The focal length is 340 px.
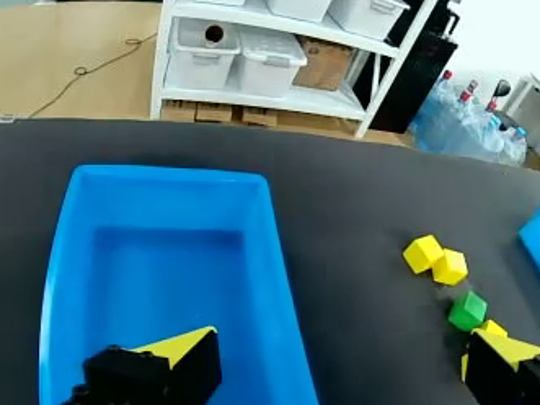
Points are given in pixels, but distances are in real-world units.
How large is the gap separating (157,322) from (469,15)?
2.525 m

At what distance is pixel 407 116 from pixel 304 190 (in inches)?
67.92

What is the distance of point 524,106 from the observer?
2416 mm

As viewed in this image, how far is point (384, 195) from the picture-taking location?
0.439 metres

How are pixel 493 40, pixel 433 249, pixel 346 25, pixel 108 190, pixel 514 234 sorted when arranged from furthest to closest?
pixel 493 40, pixel 346 25, pixel 514 234, pixel 433 249, pixel 108 190

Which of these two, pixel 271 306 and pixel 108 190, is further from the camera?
pixel 108 190

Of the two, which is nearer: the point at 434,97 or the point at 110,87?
the point at 110,87

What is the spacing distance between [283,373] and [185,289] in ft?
0.369

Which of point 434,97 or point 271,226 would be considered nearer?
point 271,226

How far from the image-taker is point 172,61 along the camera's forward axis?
54.54 inches

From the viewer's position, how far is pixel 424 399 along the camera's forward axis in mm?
258

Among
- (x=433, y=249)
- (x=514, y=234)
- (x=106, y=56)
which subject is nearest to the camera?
(x=433, y=249)

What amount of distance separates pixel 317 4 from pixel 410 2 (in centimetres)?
60.5

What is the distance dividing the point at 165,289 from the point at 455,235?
0.376 m

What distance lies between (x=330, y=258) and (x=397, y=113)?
1738mm

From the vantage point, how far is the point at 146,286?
278 millimetres

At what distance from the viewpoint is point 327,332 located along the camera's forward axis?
0.290 meters

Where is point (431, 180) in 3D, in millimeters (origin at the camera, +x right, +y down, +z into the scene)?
(251, -36, 496)

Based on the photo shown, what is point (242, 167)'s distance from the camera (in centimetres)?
40.6

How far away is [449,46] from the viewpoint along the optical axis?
153.0cm

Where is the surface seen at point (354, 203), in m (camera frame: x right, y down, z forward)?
(0.104, 0.001, 0.414)

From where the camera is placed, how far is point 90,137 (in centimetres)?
37.4

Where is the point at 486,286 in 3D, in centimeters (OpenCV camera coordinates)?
(27.7, 11.1, 37.1)
